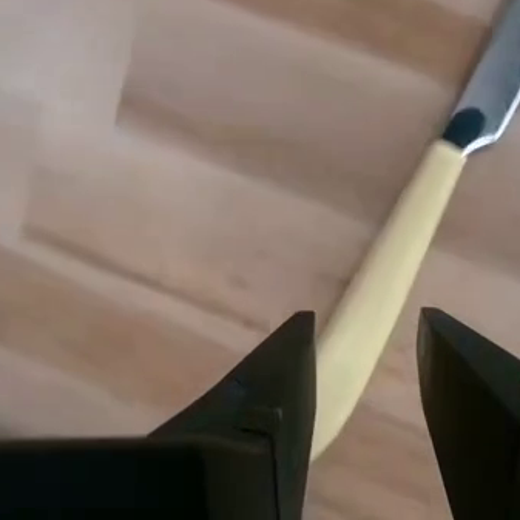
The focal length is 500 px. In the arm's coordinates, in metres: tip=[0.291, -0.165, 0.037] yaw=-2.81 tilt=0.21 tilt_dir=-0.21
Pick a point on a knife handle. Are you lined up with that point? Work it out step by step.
Knife handle: pixel (357, 332)
Where the gripper would land: (377, 262)
Error right in the picture ≈ -0.005 m
Error up in the picture ≈ -0.023 m
Picture right, in the arm's axes = (cos(yaw), sin(yaw)) = (cos(-2.81), sin(-2.81)) = (-0.946, -0.326)
Picture up, in the arm's axes = (-sin(yaw), cos(yaw)) = (0.326, -0.946)
Move = error right × picture right + error up × picture up = -0.005 × (-0.946, -0.326) + (-0.023) × (0.326, -0.946) = (-0.003, 0.023) m
Goal = tip + move = (0.291, -0.165) + (-0.003, 0.023) = (0.288, -0.142) m
Length of the move = √((-0.003)² + 0.023²) = 0.023 m
Lined up (within 0.02 m)? 0.023 ≥ 0.02, so no
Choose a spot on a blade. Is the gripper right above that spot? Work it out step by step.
Blade: pixel (517, 39)
Where the gripper would land: (377, 262)
Error right in the picture ≈ 0.036 m
Error up in the picture ≈ 0.066 m
Picture right, in the arm's axes = (cos(yaw), sin(yaw)) = (cos(-2.81), sin(-2.81)) = (-0.946, -0.326)
Picture up, in the arm's axes = (-sin(yaw), cos(yaw)) = (0.326, -0.946)
Move = error right × picture right + error up × picture up = 0.036 × (-0.946, -0.326) + 0.066 × (0.326, -0.946) = (-0.013, -0.074) m
Goal = tip + move = (0.291, -0.165) + (-0.013, -0.074) = (0.278, -0.239) m
Length of the move = √((-0.013)² + (-0.074)²) = 0.075 m
Lined up (within 0.02 m)? 0.075 ≥ 0.02, so no
